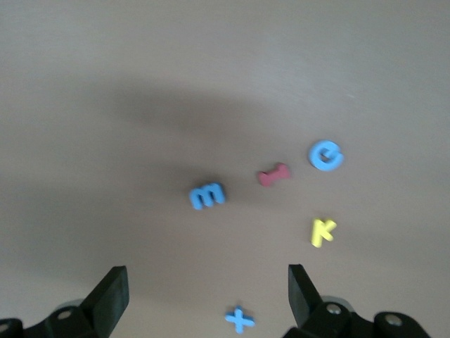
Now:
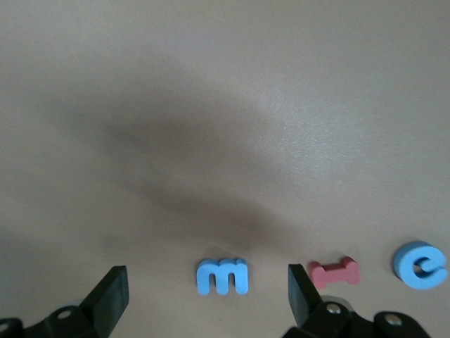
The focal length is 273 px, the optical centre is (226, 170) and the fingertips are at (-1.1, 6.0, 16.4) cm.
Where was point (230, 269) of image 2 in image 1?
[209, 189]
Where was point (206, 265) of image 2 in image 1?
[194, 191]
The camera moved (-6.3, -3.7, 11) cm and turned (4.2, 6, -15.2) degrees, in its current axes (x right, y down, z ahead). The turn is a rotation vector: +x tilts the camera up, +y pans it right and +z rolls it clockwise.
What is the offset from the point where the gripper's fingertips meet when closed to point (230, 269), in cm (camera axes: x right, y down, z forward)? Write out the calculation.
Match in image 1: (209, 189)
Lens distortion: small
Corrected for the turn = (209, 189) rotated by (-4.2, -6, 15.2) degrees = (173, 200)
Parallax in y = 200 - 269 = -69 px
Pixels from centre = 200 - 170 = 30 px
Depth = (focal length * move down - pixels from centre * move ahead) / parallax = (273 * (-3.7) - 30 * 11) / (-69) = (-1010.1 - 330) / (-69) = -1340.1 / (-69) = 19.4 cm
Right of the camera = (x - centre x) * depth / focal length = (230 - 226) * 19.4 / 273 = 0.3 cm
Down from the camera = (y - centre y) * depth / focal length = (269 - 170) * 19.4 / 273 = 7.0 cm
Offset = (right, down, depth) - fingertips = (0.3, 7.0, 19.4) - (-1.1, 6.0, 16.4) = (1.4, 1.0, 3.0) cm
Between the fingers? no
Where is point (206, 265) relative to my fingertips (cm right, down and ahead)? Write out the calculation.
Match in image 1: (194, 191)
Lens distortion: small
Corrected for the turn = (194, 191) rotated by (-4.2, -6, 15.2) degrees = (157, 198)
Parallax in y = 198 - 265 = -67 px
Pixels from centre = 198 - 170 = 28 px
Depth = (focal length * move down - pixels from centre * move ahead) / parallax = (273 * (-3.7) - 28 * 11) / (-67) = (-1010.1 - 308) / (-67) = -1318.1 / (-67) = 19.7 cm
Right of the camera = (x - centre x) * depth / focal length = (206 - 226) * 19.7 / 273 = -1.4 cm
Down from the camera = (y - centre y) * depth / focal length = (265 - 170) * 19.7 / 273 = 6.9 cm
Offset = (right, down, depth) - fingertips = (-1.4, 6.9, 19.7) - (-1.1, 6.0, 16.4) = (-0.3, 0.9, 3.3) cm
Between the fingers? no
